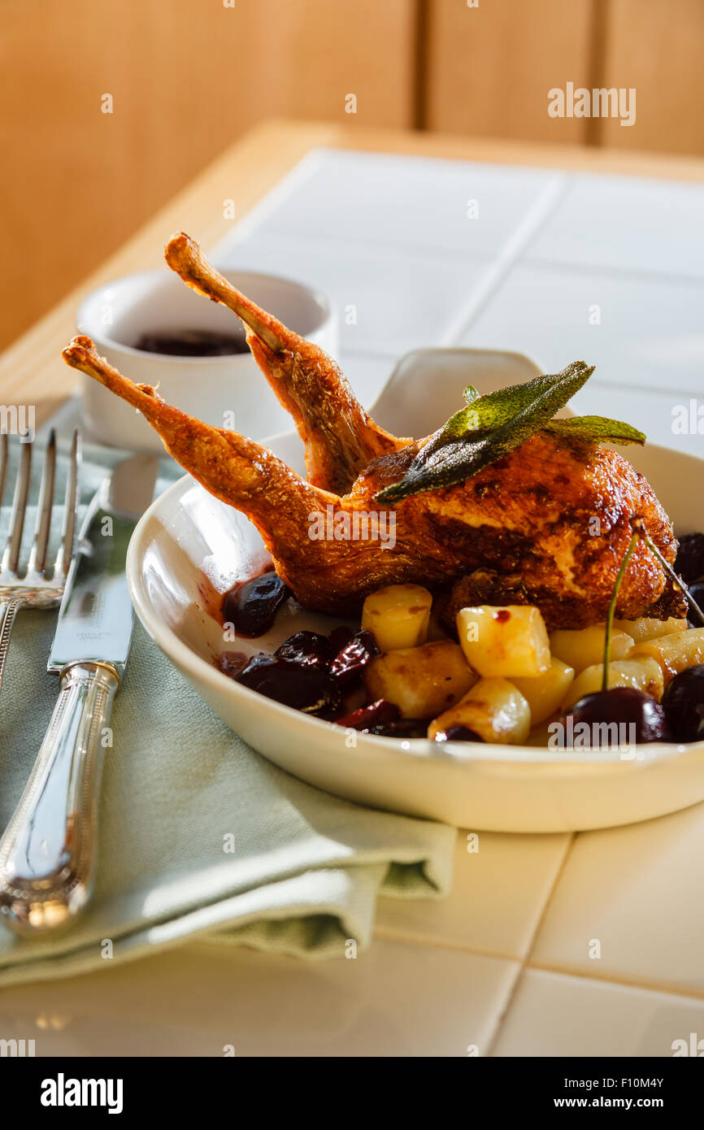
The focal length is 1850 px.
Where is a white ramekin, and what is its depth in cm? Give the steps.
Location: (190, 375)
Edges: (84, 380), (335, 328)
Size in pixels = √((335 − 84)² + (380 − 328)²) = 256 px
Physical size ≈ 8.7 cm
Depth = focal length × physical size ÷ size in pixels = 1850 × 8.7 ÷ 256 = 62.9 cm
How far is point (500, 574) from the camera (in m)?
0.476
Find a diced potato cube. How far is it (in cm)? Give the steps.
Location: (420, 678)
Edges: (365, 684), (474, 672)
Size in pixels = √((474 − 365)² + (684 − 672)²) = 110 px
Physical size ≈ 2.7 cm
Depth = focal length × physical size ÷ size in pixels = 1850 × 2.7 ÷ 110 = 45.4 cm
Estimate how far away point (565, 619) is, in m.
0.473
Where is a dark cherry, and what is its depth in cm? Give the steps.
Location: (614, 715)
Edges: (562, 724), (663, 714)
Size in pixels = √((663 − 562)² + (724 − 714)²) = 101 px
Physical size ≈ 2.4 cm
Depth = focal length × physical size ÷ size in pixels = 1850 × 2.4 ÷ 101 = 44.0 cm
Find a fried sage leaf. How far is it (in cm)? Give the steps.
Location: (487, 431)
Edges: (379, 501), (591, 367)
Size in pixels = √((591 − 379)² + (501 − 367)²) = 251 px
Physical size ≈ 6.3 cm
Depth = focal length × physical size ÷ size in pixels = 1850 × 6.3 ÷ 251 = 46.4 cm
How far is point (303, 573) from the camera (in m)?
0.492
